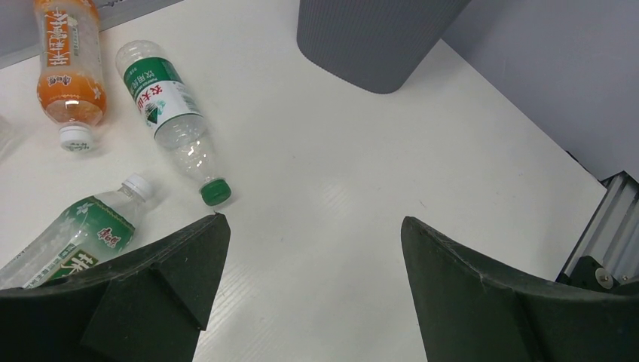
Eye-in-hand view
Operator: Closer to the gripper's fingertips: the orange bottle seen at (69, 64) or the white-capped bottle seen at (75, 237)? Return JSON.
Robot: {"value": "white-capped bottle"}
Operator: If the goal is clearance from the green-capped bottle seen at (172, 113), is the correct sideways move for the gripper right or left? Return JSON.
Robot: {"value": "right"}
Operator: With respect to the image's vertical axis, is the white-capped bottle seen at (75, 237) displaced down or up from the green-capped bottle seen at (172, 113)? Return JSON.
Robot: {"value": "down"}
